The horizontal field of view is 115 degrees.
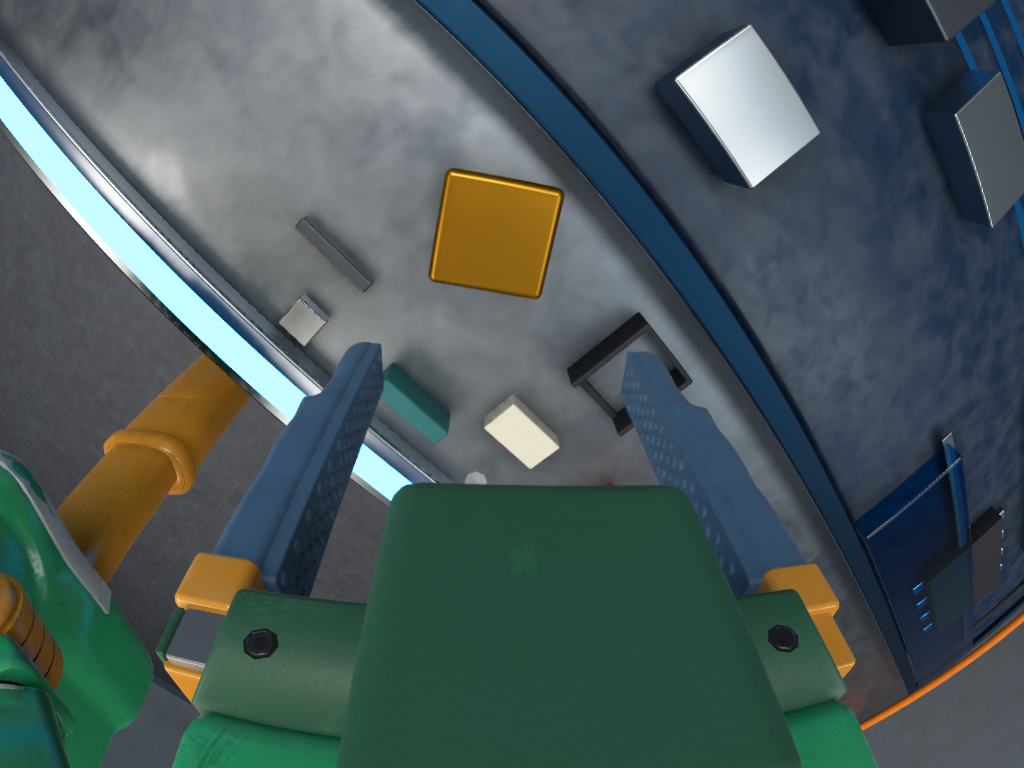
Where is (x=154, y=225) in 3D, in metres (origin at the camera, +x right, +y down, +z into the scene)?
(-0.337, -0.149, 0.382)

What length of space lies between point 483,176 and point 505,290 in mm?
89

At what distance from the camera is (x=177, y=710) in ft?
8.08

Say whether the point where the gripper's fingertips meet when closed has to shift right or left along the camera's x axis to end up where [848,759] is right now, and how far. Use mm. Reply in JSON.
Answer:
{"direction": "right", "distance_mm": 41}

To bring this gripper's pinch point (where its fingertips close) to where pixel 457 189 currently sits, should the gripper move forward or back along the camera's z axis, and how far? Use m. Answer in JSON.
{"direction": "forward", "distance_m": 0.181}

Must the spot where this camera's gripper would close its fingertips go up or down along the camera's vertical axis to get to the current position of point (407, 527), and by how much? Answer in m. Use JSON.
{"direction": "down", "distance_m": 0.018}

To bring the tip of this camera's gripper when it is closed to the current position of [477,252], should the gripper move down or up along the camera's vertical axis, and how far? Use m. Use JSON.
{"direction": "up", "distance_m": 0.094}

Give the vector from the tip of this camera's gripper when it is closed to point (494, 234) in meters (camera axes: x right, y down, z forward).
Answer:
(-0.010, -0.106, 0.198)

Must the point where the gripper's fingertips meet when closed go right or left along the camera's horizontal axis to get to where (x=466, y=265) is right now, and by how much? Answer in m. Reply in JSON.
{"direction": "left", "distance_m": 0.032}

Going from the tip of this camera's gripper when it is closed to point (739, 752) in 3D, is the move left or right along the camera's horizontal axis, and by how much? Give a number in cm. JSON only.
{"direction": "right", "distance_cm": 1.7}

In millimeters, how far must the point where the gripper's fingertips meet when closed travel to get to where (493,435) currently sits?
335

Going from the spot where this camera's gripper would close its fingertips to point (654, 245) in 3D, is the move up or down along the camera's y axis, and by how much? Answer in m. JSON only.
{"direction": "up", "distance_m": 0.102}

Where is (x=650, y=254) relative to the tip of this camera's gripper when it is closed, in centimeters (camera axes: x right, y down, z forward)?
(11.1, -9.6, 21.0)

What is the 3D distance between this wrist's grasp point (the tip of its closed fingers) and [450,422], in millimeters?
355

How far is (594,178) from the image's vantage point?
0.35 meters

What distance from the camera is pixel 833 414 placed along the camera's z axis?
1.565 feet

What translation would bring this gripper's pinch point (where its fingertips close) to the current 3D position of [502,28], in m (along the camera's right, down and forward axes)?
(-0.004, -0.245, 0.129)

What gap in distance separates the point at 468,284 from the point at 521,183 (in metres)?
0.09

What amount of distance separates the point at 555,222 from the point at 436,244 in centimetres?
9.0

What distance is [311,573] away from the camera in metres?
0.09
